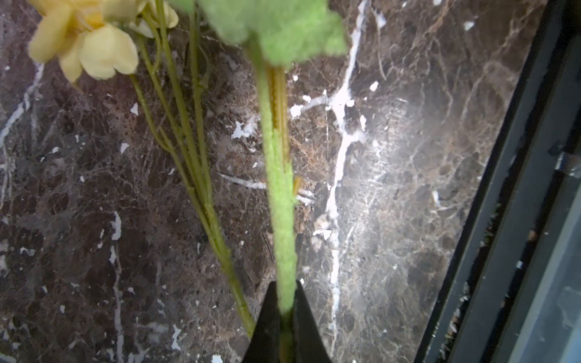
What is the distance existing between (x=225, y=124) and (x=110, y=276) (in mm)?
145

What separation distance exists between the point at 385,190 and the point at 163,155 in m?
0.17

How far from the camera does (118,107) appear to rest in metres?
0.15

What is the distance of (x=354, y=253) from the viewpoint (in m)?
0.15

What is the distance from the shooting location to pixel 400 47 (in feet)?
0.47

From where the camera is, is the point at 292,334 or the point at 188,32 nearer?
the point at 292,334

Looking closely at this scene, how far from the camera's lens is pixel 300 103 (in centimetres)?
14.7

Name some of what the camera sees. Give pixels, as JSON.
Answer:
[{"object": "fuzzy green stem", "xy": [279, 188]}]

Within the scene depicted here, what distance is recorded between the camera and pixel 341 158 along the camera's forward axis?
5.84 inches

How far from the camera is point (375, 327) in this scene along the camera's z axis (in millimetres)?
155

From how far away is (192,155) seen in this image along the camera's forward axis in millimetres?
153

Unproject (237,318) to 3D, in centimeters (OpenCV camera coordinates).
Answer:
(-3.7, 10.4, 15.9)

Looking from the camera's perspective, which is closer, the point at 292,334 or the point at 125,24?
the point at 292,334

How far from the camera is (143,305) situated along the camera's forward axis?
161 millimetres

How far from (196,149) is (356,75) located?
12.7 centimetres

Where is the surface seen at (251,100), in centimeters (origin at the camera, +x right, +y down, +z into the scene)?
(-2.5, -5.1, 14.9)

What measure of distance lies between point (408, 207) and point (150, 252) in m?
0.20

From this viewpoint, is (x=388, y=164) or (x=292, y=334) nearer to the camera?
(x=292, y=334)
